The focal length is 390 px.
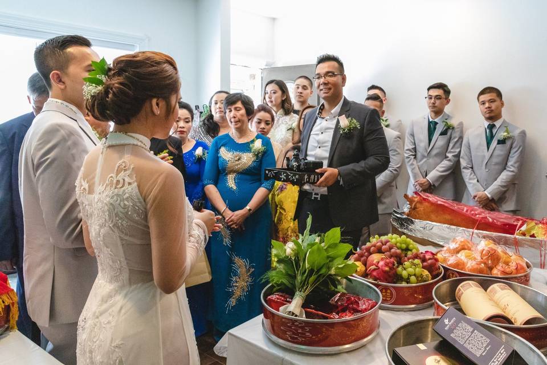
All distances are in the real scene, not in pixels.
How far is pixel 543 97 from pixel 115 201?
4571 millimetres

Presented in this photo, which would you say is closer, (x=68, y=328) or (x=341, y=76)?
(x=68, y=328)

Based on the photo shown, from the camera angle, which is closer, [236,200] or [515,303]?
[515,303]

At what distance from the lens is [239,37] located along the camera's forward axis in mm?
6676

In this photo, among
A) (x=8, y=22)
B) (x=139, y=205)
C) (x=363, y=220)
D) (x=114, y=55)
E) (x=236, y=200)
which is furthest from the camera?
(x=114, y=55)

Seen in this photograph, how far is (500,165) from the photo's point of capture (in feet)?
13.3

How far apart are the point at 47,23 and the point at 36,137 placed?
12.0ft

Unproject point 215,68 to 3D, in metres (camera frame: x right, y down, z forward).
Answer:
(-0.79, -1.55, 5.34)

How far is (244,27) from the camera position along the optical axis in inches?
265

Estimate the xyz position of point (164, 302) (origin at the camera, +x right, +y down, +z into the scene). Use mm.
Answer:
(-313, 345, 1128)

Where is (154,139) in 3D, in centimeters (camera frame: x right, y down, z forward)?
(-90, -32, 296)

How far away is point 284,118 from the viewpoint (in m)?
3.85

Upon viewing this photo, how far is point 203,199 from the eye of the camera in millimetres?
3033

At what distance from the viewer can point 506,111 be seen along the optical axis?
4363 mm

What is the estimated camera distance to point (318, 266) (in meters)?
1.16

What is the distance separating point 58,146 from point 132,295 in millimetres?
635

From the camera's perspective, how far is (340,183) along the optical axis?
2301 mm

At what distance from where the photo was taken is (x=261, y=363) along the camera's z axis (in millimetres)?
1115

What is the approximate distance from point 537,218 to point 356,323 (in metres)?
4.08

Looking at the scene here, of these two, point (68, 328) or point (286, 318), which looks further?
point (68, 328)

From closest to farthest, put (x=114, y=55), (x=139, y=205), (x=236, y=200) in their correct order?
(x=139, y=205)
(x=236, y=200)
(x=114, y=55)

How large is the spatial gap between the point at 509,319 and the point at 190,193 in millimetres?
2403

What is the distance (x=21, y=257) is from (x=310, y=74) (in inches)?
181
